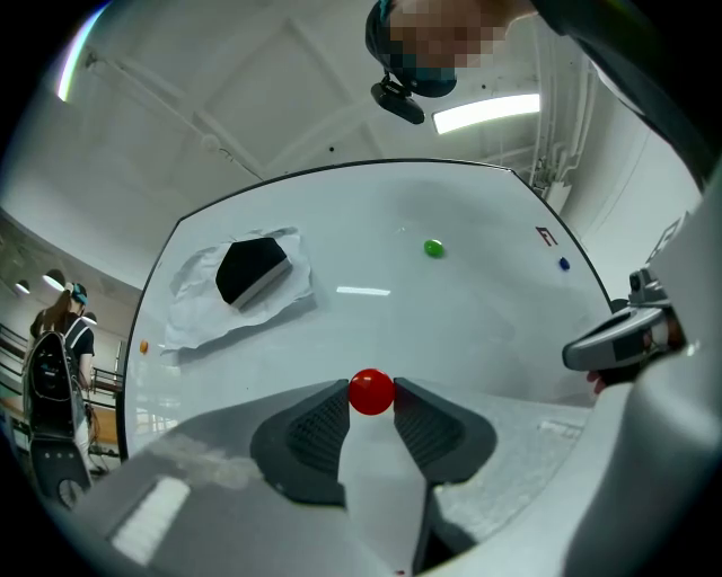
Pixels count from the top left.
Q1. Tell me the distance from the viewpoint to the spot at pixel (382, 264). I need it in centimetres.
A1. approximately 24 centimetres

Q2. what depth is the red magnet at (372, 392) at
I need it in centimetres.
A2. approximately 11 centimetres

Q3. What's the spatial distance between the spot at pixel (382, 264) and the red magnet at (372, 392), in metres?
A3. approximately 0.18 metres

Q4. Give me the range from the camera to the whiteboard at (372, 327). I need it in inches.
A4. approximately 8 inches

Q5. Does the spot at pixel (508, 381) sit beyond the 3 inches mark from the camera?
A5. yes

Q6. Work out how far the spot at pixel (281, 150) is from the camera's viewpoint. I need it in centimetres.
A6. approximately 170 centimetres

